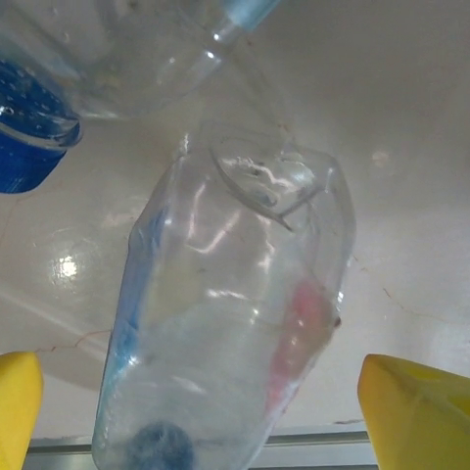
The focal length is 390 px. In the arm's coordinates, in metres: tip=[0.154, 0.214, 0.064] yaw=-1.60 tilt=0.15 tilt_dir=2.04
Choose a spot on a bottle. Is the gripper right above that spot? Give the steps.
Bottle: pixel (240, 245)
Where the gripper would land: (217, 275)
Gap right in the image ≈ 0.007 m
Gap up in the image ≈ 0.009 m
Image right, in the arm's axes = (cos(yaw), sin(yaw)) = (cos(-1.60), sin(-1.60)) = (-0.029, -1.000)
Image up, in the arm's axes = (-sin(yaw), cos(yaw)) = (1.000, -0.029)
Move = gap right * image right + gap up * image up = 0.007 * (-0.029, -1.000) + 0.009 * (1.000, -0.029) = (0.009, -0.007) m
Goal = tip + move = (0.154, 0.214) + (0.009, -0.007) = (0.163, 0.207) m
Length of the move = sqrt(0.009^2 + (-0.007)^2) = 0.011 m
Lined up (within 0.02 m)? 0.011 < 0.02, so yes
